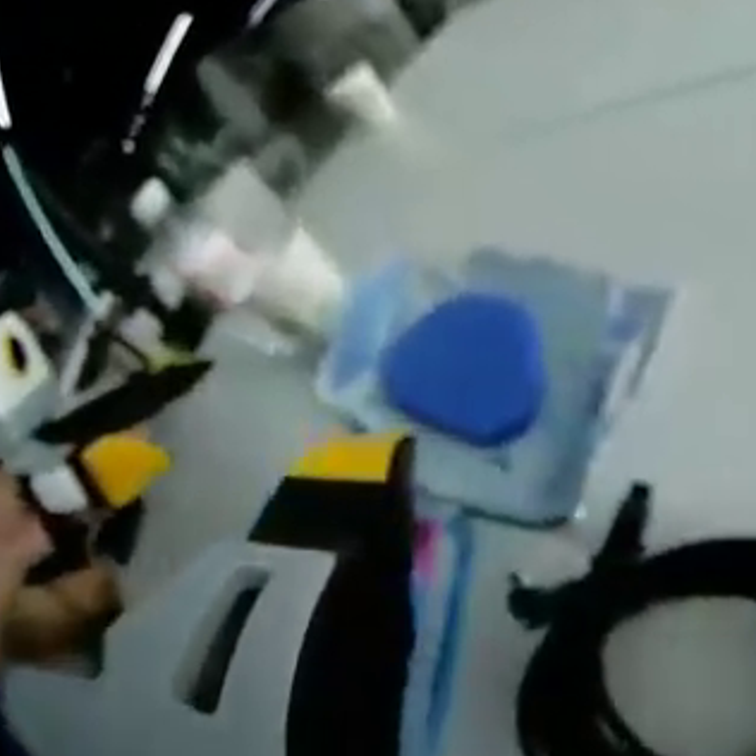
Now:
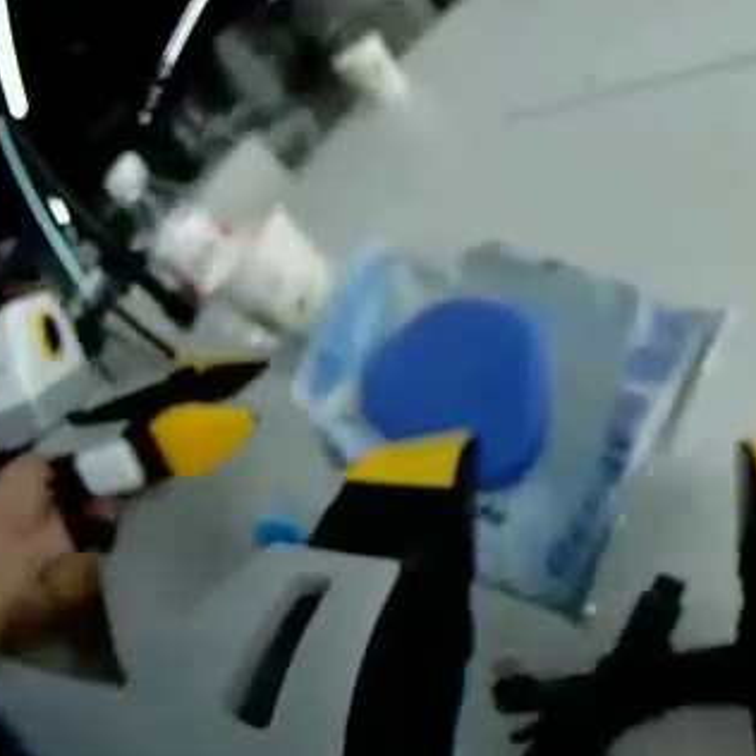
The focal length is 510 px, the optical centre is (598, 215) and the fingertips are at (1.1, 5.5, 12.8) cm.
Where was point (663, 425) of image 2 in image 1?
[630, 377]
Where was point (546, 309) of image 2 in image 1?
[539, 299]
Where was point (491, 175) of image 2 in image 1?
[487, 191]
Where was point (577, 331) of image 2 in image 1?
[566, 314]
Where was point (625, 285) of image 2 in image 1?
[605, 274]
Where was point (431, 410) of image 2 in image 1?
[443, 390]
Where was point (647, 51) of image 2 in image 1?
[621, 74]
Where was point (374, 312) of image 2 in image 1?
[389, 312]
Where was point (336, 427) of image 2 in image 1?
[361, 411]
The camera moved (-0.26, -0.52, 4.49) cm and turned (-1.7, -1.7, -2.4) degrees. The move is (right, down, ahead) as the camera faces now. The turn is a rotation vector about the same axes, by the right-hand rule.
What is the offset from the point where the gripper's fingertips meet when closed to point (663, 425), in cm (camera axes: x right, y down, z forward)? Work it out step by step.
Same point in image 1: (630, 377)
Lens distortion: too large to triangulate
Estimated depth ≈ 12.8 cm
Right of the camera ≈ 1.7 cm
Down from the camera ≈ 5.6 cm
From the fingertips = (right, down, depth) - fingertips = (1.7, 5.6, 12.8) - (1.1, 5.5, 12.8) = (0.6, 0.1, 0.0) cm
Between the fingers? yes
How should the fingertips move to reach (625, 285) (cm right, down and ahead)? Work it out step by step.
Same point in image 1: (605, 274)
Lens distortion: small
With the camera's turn undone = (605, 274) rotated by (1.7, 1.7, 2.4) degrees = (618, 259)
Shift in y = 259 - 285 = -26 px
Pixels from centre = 259 - 215 = 44 px
Depth = (focal length * move down - pixels from centre * move ahead) / shift = (510 * (-0.52) - 44 * 4.49) / (-26) = (-265.2 - 197.56) / (-26) = -462.76 / (-26) = 17.8 cm
Right of the camera = (x - centre x) * depth / focal length = (625 - 598) * 17.8 / 510 = 0.9 cm
Down from the camera = (y - centre y) * depth / focal length = (285 - 215) * 17.8 / 510 = 2.4 cm
From the fingertips = (right, down, depth) - fingertips = (0.9, 2.4, 17.8) - (1.1, 5.5, 12.8) = (-0.2, -3.1, 5.0) cm
Between the fingers? no
